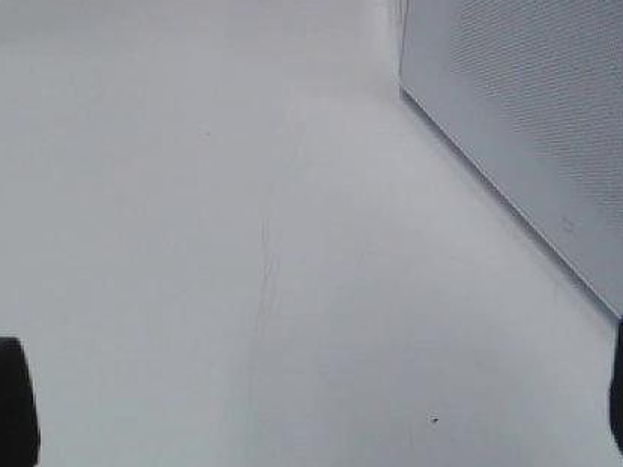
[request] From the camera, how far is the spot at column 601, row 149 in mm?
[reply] 356
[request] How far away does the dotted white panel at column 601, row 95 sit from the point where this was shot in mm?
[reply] 341
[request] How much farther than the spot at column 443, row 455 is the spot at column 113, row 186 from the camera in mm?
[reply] 114
